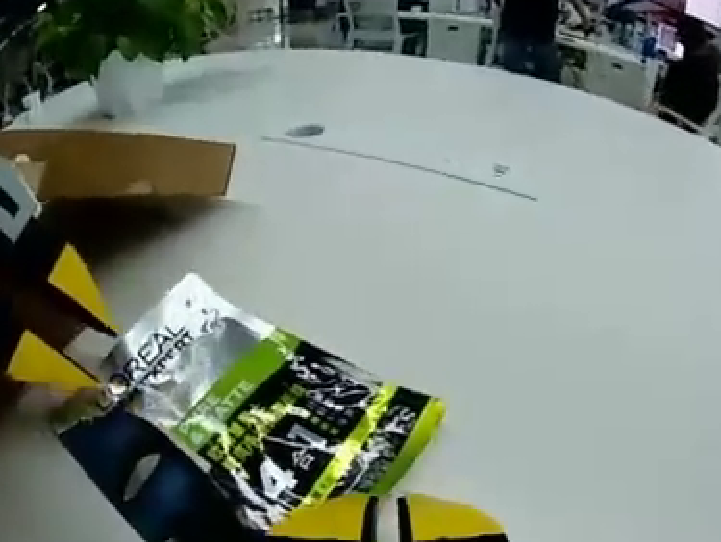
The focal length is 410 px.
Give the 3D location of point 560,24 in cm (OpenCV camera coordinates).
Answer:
(119.9, -159.9, 197.3)

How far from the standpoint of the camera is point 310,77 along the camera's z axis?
0.68 meters

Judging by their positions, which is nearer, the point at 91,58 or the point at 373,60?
the point at 91,58

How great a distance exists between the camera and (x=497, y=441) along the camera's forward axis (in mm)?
150

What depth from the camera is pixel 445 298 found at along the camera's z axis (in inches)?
8.60

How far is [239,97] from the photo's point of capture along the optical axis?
1.961 ft

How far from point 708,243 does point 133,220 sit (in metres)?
0.51

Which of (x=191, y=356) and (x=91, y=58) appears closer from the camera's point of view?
(x=191, y=356)

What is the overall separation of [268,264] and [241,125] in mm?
301

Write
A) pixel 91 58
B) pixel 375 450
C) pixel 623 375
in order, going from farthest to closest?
pixel 91 58, pixel 623 375, pixel 375 450

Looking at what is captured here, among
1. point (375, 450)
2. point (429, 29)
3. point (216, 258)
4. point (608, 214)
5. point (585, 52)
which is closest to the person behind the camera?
point (375, 450)

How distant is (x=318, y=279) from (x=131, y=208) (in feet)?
0.69

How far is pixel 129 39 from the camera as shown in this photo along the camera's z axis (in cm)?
49.5

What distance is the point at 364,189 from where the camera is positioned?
0.32m

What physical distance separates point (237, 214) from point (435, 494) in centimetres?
24.0

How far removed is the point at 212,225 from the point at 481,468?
0.793 feet

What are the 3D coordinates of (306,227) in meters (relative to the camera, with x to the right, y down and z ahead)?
(-0.037, -0.030, 0.276)

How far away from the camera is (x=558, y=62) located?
7.062 feet

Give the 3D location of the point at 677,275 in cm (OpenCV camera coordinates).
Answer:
(23.5, -0.4, 23.4)

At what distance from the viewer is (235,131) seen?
45.4 centimetres

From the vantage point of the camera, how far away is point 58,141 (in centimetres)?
15.6

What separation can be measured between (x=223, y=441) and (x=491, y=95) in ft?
2.03

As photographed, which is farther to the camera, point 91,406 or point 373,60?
point 373,60
